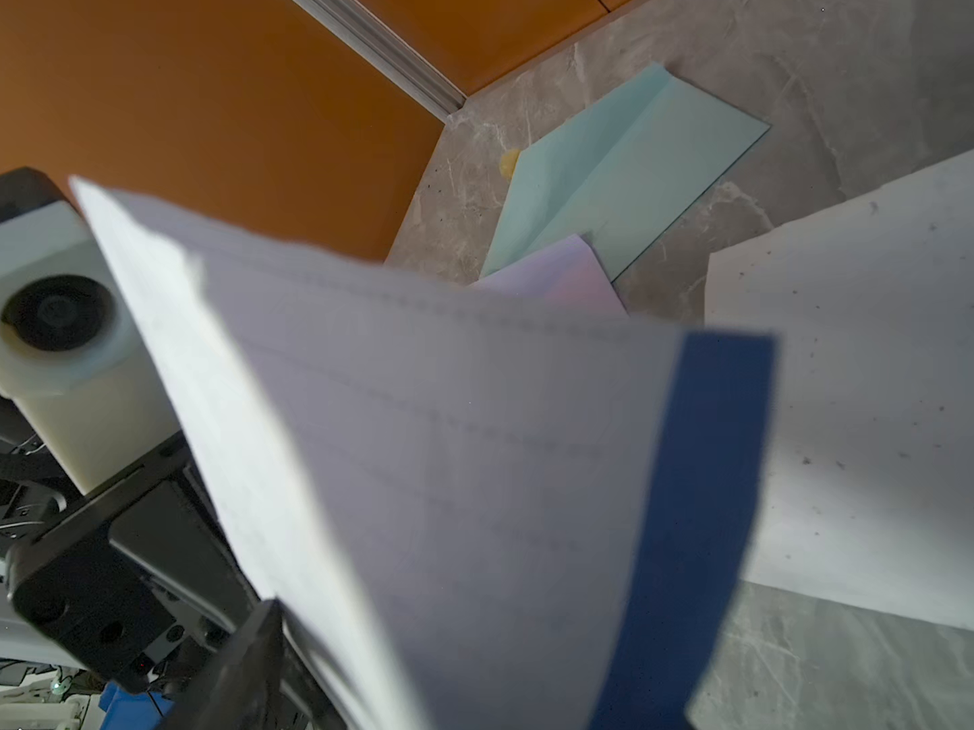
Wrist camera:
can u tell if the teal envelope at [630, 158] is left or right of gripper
right
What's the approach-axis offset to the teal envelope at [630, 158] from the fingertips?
33.2 cm
